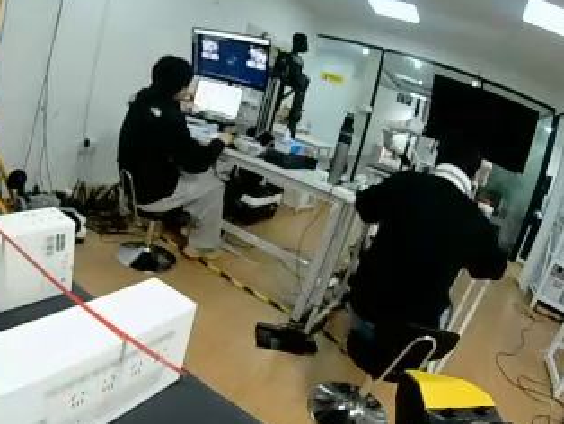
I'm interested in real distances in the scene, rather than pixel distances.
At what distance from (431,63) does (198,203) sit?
4.918 m

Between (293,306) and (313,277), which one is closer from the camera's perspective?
(313,277)

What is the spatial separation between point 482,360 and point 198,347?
186.9cm

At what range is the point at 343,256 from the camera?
10.637ft

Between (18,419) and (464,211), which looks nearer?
(18,419)

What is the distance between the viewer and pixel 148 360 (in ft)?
1.053

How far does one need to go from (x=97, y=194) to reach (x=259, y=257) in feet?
4.515

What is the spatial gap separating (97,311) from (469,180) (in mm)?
1367

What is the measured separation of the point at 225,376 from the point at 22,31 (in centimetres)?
243.8

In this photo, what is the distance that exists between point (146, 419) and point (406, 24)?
5349 mm

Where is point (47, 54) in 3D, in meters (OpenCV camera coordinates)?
(-1.585, -1.142, 2.126)

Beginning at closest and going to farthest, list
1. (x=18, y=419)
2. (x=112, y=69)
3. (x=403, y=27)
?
(x=18, y=419)
(x=112, y=69)
(x=403, y=27)

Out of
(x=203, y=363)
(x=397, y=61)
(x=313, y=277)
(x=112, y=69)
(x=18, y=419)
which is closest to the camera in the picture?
(x=18, y=419)

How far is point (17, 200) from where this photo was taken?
5.819 feet

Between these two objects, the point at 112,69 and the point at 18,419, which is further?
the point at 112,69

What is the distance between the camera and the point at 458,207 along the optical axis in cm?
121.4

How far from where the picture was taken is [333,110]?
5.942 meters

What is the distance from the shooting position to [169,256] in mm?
2239

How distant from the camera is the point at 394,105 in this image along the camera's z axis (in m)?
5.716

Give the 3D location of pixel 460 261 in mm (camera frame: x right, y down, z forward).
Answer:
(638, 165, 1220)

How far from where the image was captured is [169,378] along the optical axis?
0.374 m

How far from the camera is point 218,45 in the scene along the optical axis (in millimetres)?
2380

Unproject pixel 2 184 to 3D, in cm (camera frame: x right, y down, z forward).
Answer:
(-188.1, -20.0, 206.8)
